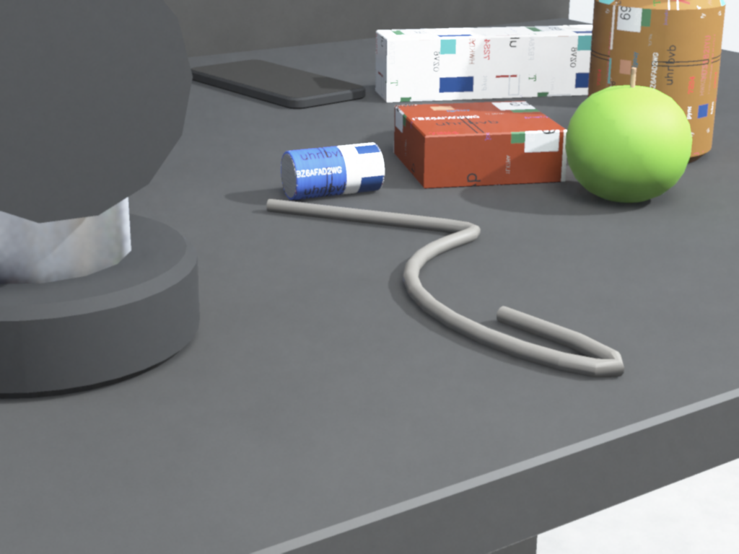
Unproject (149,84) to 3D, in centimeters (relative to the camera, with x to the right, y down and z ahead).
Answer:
(-7.6, -6.7, 44.6)

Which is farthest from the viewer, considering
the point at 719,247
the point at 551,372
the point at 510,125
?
the point at 510,125

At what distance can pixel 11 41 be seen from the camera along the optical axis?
0.418m

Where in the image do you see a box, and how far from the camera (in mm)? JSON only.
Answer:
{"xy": [479, 144], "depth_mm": 706}

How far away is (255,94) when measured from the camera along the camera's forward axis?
36.24 inches

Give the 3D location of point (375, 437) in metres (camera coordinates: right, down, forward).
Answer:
(0.002, 0.053, 0.430)

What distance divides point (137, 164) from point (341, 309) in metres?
0.123

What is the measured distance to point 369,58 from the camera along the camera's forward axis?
1.075 m

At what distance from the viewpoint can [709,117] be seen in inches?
29.86

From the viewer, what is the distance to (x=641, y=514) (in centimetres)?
195.0

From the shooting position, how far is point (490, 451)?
421mm

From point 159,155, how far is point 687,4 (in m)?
0.385

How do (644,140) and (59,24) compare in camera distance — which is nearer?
(59,24)

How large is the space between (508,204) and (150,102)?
28.0 cm

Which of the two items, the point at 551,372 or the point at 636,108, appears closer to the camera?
the point at 551,372

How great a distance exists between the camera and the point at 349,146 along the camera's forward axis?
69.2cm

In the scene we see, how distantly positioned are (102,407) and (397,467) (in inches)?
4.34

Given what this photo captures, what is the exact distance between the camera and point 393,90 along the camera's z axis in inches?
35.91
